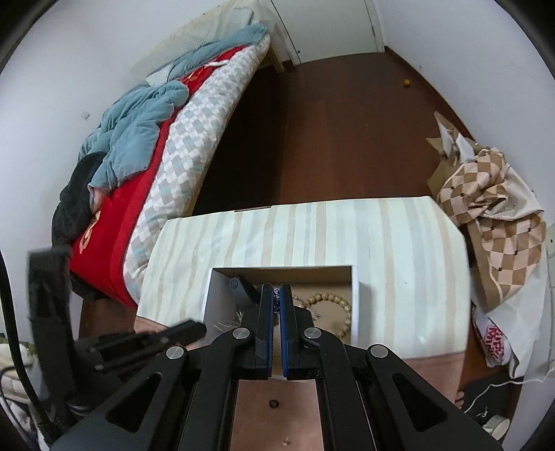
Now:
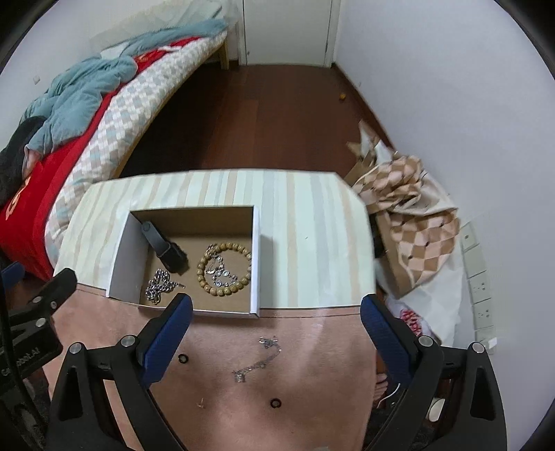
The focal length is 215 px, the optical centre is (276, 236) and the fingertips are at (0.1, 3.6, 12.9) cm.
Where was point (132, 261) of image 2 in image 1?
[221, 316]
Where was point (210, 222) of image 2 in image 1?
[304, 275]
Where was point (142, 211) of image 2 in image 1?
[228, 268]
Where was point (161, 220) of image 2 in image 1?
[249, 274]
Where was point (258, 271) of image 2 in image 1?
[357, 327]
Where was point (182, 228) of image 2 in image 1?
[273, 279]
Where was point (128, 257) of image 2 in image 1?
[217, 312]
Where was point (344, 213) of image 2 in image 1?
[443, 249]
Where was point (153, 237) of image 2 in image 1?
[241, 295]
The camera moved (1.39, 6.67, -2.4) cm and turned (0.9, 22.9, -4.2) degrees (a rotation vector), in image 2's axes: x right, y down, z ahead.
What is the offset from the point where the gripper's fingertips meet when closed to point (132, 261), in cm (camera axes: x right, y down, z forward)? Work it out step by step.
Same point in image 1: (221, 316)
Lens distortion: noticeable, but triangulation still works here
Corrected for the turn = (221, 316) rotated by (-0.9, -22.9, 4.2) degrees = (104, 330)
Disparity in y = 330 - 261 = 69 px
Pixels from centre = 330 - 236 = 94 px
Depth = (focal length * move down - pixels from centre * move ahead) / disparity = (215 * 6.67 - 94 * (-2.4)) / 69 = (1434.05 - (-225.6)) / 69 = 1659.65 / 69 = 24.1 cm
Right of the camera ≈ -19.4 cm
Down from the camera ≈ 3.5 cm
From the fingertips = (right, down, depth) - fingertips = (-19.4, 3.5, 24.1) - (0.1, 3.6, 12.9) = (-19.5, -0.1, 11.2) cm
Between the fingers? no
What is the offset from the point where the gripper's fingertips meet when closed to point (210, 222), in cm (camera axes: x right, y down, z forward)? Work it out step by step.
Same point in image 1: (304, 275)
Lens distortion: small
Corrected for the turn = (304, 275) rotated by (-0.9, -22.9, 4.2) degrees = (213, 279)
Disparity in y = 279 - 222 = 57 px
Pixels from centre = 279 - 236 = 43 px
Depth = (focal length * move down - pixels from centre * move ahead) / disparity = (215 * 6.67 - 43 * (-2.4)) / 57 = (1434.05 - (-103.2)) / 57 = 1537.25 / 57 = 27.0 cm
Right of the camera ≈ -8.6 cm
Down from the camera ≈ -1.7 cm
From the fingertips = (right, down, depth) - fingertips = (-8.6, -1.7, 27.0) - (0.1, 3.6, 12.9) = (-8.7, -5.3, 14.1) cm
Between the fingers? no
